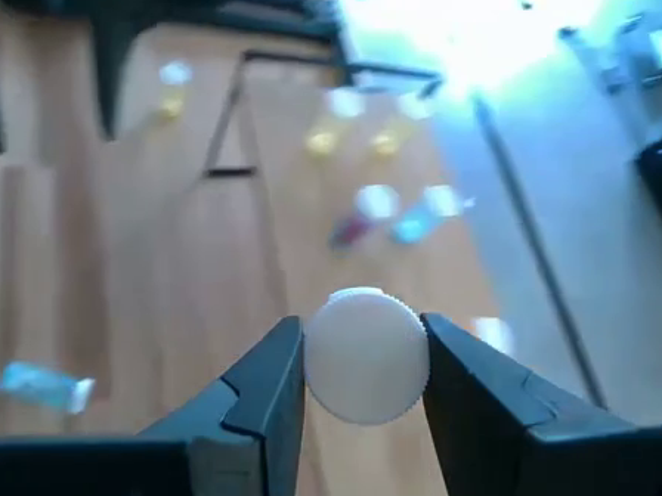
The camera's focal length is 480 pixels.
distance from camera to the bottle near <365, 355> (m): 0.093
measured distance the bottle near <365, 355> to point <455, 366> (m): 0.019
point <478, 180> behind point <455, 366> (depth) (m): 1.873
